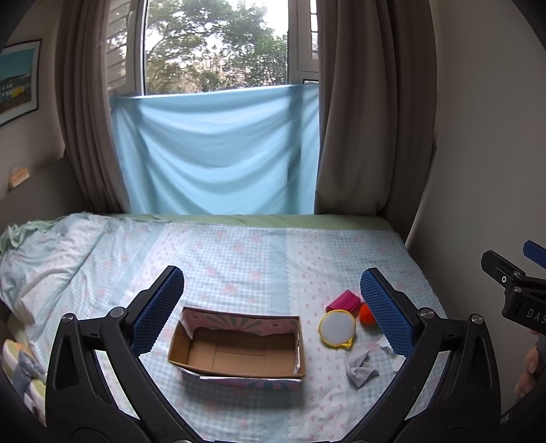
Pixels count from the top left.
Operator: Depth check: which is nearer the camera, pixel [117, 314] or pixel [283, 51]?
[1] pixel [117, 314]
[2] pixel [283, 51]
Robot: 1
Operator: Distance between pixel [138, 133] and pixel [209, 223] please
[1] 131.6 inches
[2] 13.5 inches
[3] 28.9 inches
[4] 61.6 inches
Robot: 3
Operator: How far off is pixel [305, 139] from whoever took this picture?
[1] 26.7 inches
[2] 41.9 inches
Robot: 2
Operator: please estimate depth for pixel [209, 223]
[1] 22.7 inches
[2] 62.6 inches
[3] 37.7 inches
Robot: 3
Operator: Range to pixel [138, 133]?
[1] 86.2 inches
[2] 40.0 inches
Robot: 2
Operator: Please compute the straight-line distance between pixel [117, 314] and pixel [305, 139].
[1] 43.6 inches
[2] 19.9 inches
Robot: 1
